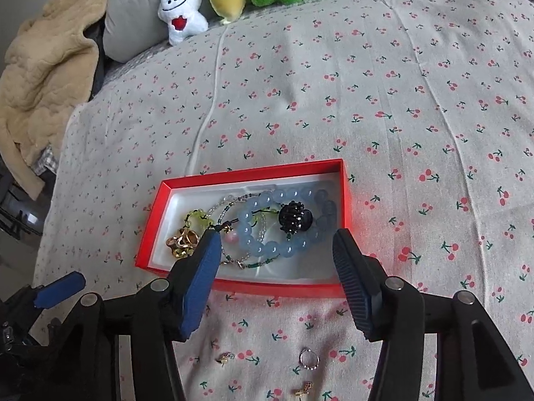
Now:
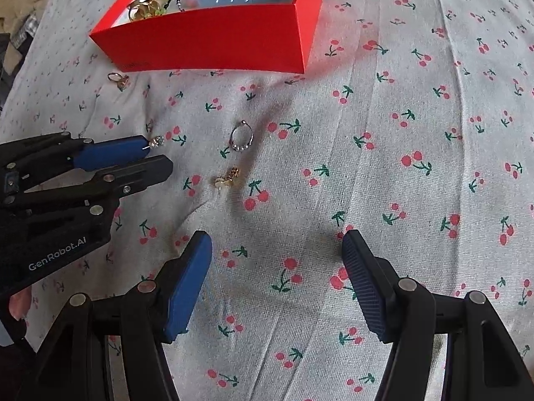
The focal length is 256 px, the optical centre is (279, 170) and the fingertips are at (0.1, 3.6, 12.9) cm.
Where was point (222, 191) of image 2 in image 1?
[302, 398]
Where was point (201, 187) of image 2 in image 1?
[284, 397]
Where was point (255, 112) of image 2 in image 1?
[316, 339]
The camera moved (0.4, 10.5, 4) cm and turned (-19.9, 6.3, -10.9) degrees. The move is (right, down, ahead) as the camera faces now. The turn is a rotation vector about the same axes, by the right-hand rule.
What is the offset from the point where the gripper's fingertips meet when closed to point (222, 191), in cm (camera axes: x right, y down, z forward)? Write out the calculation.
Same point in image 1: (302, 398)
Lens distortion: too large to triangulate
Depth ≈ 14.6 cm
Right of the camera = (x − centre x) × depth / focal length = (222 − 279) × 14.6 / 256 = -3.3 cm
Down from the camera = (y − centre y) × depth / focal length = (191 − 170) × 14.6 / 256 = 1.2 cm
Offset = (right, down, depth) − fingertips = (-3.3, 1.2, 14.6) − (0.1, 3.6, 12.9) = (-3.4, -2.4, 1.7) cm
Between the fingers? no
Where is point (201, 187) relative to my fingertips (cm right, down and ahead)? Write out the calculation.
Same point in image 1: (284, 397)
Lens distortion: too large to triangulate
Depth ≈ 14.9 cm
Right of the camera ≈ -4.7 cm
Down from the camera ≈ 1.0 cm
Offset = (right, down, depth) − fingertips = (-4.7, 1.0, 14.9) − (0.1, 3.6, 12.9) = (-4.8, -2.6, 2.0) cm
Between the fingers? no
